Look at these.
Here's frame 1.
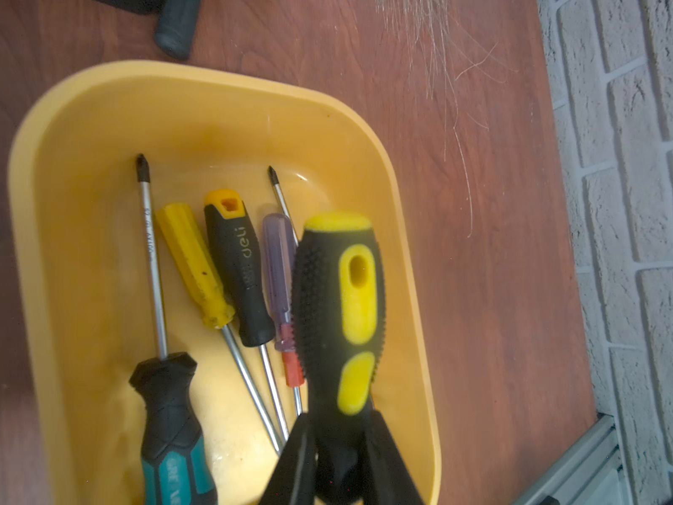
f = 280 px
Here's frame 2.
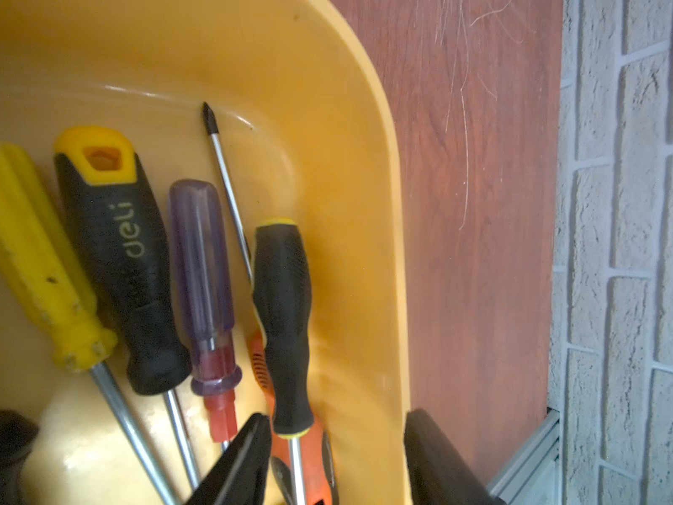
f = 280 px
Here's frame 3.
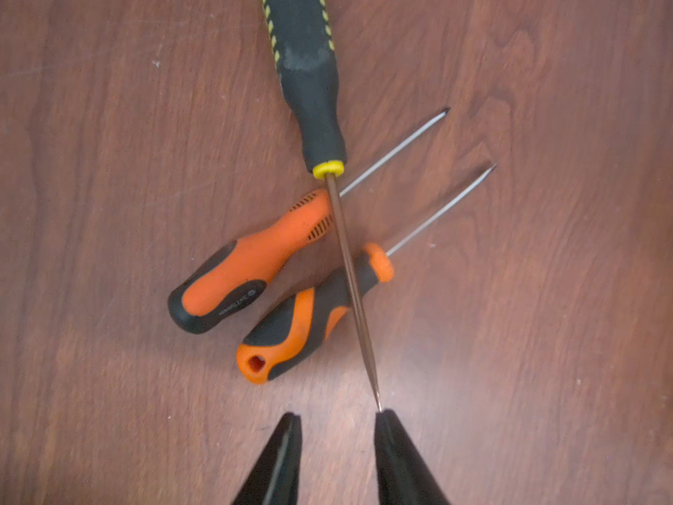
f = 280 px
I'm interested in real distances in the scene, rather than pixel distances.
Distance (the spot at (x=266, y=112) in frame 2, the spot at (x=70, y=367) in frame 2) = 11.4 centimeters
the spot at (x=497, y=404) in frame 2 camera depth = 31.3 centimeters
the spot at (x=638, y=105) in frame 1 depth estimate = 39.5 centimeters
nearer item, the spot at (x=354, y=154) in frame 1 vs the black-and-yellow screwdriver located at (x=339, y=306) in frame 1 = The black-and-yellow screwdriver located at (x=339, y=306) in frame 1
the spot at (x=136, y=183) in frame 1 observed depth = 15.6 centimeters
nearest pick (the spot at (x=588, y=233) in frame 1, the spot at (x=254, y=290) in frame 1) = The spot at (x=254, y=290) in frame 1
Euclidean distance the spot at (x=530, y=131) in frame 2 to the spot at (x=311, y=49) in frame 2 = 34.7 centimeters
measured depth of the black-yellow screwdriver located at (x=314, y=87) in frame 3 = 11.2 centimeters
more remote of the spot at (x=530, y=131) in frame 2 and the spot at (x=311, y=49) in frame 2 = The spot at (x=530, y=131) in frame 2
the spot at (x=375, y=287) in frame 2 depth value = 11.7 centimeters
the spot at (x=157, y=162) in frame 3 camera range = 13.4 centimeters
